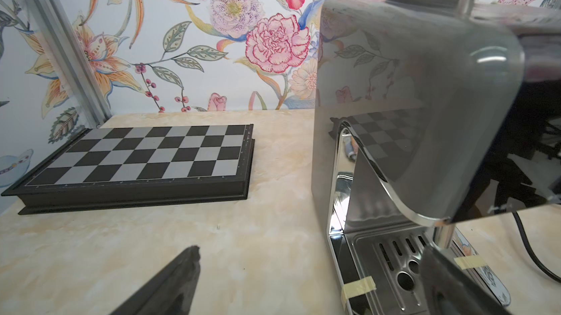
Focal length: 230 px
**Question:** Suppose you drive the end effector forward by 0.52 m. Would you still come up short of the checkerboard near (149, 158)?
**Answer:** no

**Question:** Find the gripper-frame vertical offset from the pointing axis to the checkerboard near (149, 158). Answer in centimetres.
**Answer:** down 11.4 cm

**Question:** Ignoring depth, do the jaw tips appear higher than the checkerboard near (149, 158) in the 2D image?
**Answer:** no

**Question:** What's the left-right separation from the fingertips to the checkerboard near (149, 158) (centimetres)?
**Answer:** left 26.4 cm

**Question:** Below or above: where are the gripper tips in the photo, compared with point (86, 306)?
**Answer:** above

